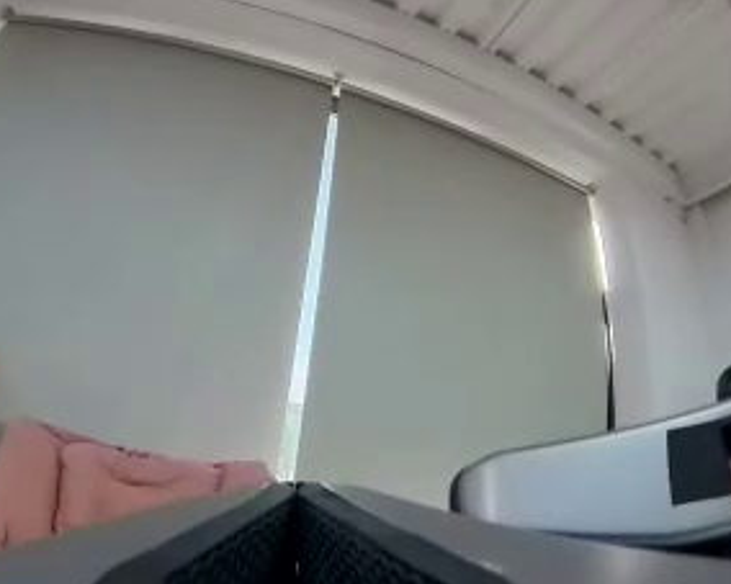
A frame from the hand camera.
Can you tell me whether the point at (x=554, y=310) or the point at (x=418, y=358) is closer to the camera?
the point at (x=418, y=358)
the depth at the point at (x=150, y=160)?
approximately 1.24m
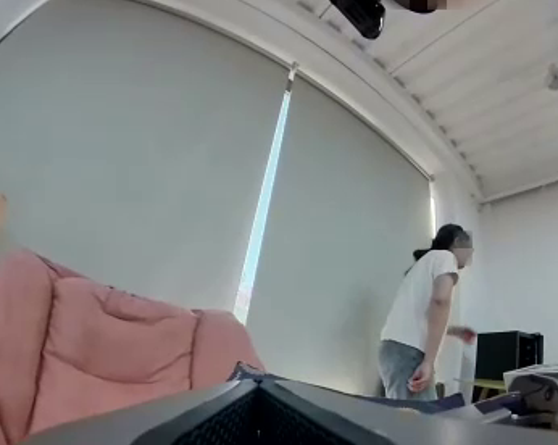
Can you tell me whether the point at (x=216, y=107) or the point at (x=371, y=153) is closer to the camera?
the point at (x=216, y=107)
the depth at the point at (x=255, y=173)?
approximately 1.17m
